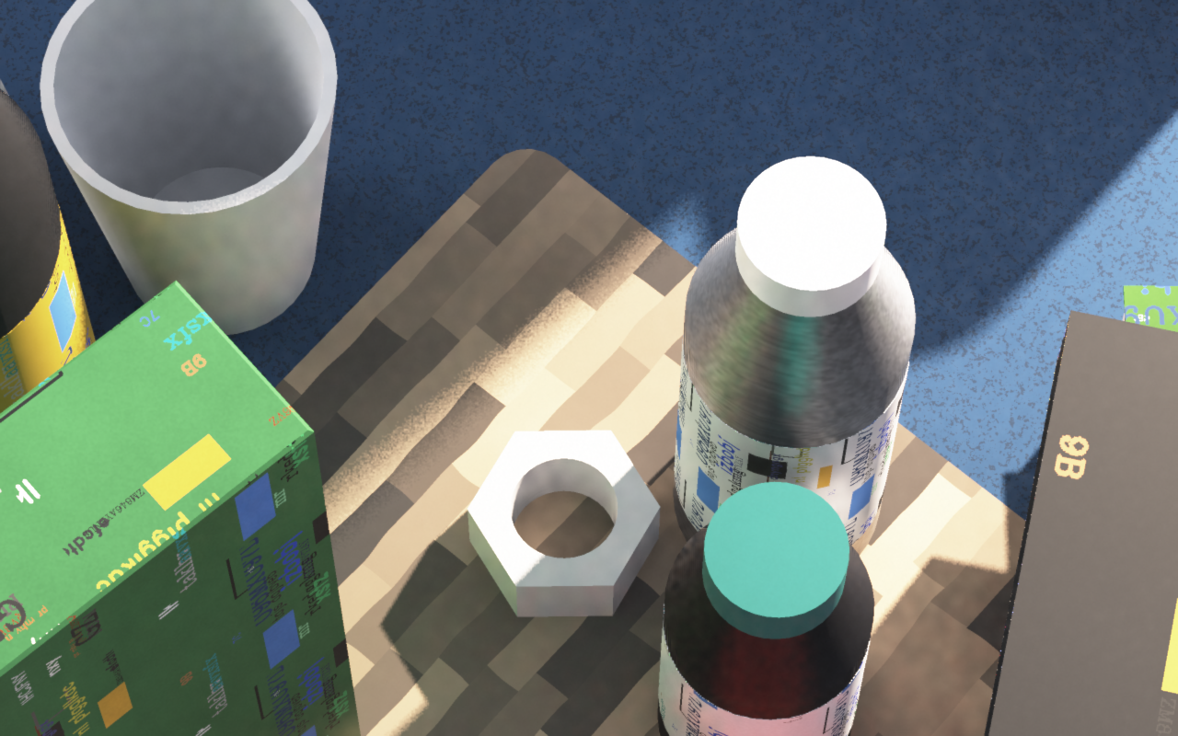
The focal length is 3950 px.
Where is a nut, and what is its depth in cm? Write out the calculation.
Pixel: (550, 472)
Opposite edges: (469, 524), (658, 522)
Apparent size = sqrt((658 - 469)^2 + (524 - 522)^2) = 189 px
True size: about 4.4 cm
Distance from the camera = focal length * true size / apparent size = 3950 * 4.4 / 189 = 92.0 cm
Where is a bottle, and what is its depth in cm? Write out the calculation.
Pixel: (794, 350)
Opposite edges: (682, 344), (908, 361)
Apparent size = sqrt((908 - 682)^2 + (361 - 344)^2) = 227 px
True size: about 4.8 cm
Distance from the camera = focal length * true size / apparent size = 3950 * 4.8 / 227 = 83.5 cm
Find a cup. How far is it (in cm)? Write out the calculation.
Pixel: (197, 139)
Opposite edges: (68, 167), (326, 167)
Apparent size = 326 - 68 = 258 px
True size: about 5.9 cm
Distance from the camera = focal length * true size / apparent size = 3950 * 5.9 / 258 = 90.3 cm
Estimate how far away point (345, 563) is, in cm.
92.6
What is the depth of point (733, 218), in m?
0.963
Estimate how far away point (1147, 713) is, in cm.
84.5
